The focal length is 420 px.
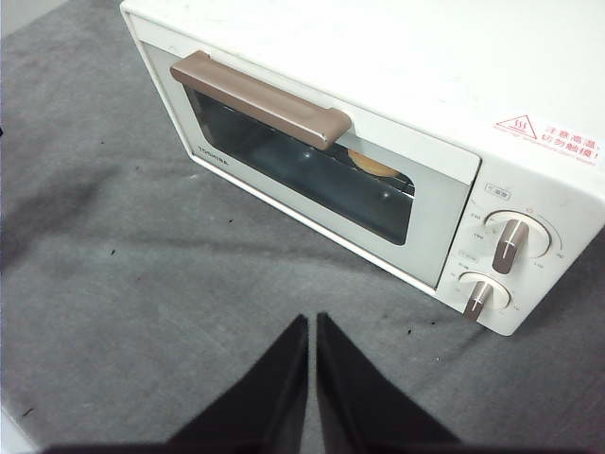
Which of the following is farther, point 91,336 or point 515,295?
point 91,336

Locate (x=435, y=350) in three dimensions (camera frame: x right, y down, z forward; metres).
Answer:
(0.107, 0.107, 0.366)

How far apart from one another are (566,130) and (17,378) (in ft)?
1.516

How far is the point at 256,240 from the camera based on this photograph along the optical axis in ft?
1.456

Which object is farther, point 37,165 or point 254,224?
point 37,165

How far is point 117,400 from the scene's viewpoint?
36.3 cm

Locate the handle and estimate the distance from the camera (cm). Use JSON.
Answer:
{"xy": [260, 99], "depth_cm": 27.6}

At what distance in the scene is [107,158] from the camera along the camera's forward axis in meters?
0.531

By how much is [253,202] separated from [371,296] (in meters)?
0.168

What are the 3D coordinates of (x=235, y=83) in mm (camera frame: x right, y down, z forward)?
(-50, -96, 288)

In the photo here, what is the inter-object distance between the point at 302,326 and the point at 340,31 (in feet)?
0.767

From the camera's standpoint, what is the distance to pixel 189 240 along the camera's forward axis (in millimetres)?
450

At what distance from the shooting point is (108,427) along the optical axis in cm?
35.2

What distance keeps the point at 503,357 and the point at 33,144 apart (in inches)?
23.58

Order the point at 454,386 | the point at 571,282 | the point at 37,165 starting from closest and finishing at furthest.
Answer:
the point at 454,386 → the point at 571,282 → the point at 37,165

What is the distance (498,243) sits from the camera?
0.781ft

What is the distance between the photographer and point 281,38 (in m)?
0.287

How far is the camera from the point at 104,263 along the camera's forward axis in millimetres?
443
